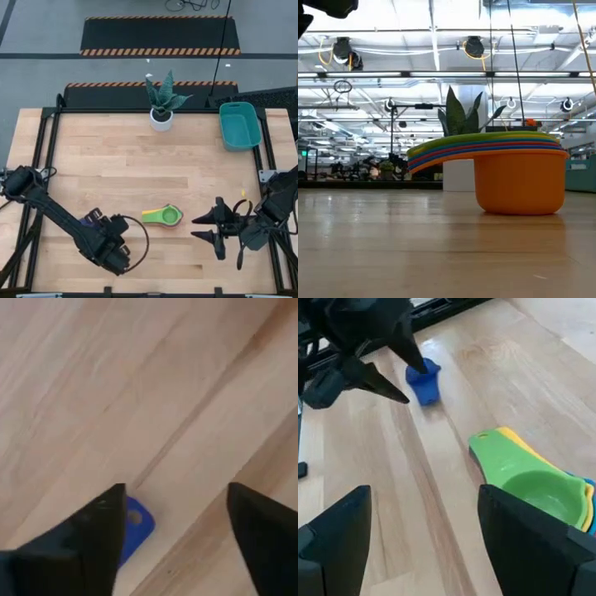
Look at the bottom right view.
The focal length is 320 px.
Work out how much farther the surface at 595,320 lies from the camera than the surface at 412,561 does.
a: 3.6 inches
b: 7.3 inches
b: 7.3 inches
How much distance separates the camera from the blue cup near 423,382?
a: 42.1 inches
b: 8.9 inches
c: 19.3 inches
c: 19.3 inches
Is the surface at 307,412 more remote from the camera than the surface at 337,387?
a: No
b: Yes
b: Yes
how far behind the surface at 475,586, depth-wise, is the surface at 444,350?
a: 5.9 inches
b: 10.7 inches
b: 10.7 inches
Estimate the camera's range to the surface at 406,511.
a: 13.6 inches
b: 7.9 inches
a: 13.6 inches
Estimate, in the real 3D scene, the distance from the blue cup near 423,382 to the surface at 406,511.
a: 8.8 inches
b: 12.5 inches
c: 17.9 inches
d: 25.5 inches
a: 8.8 inches
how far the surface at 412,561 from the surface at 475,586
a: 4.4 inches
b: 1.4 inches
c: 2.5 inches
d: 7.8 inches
c: 2.5 inches
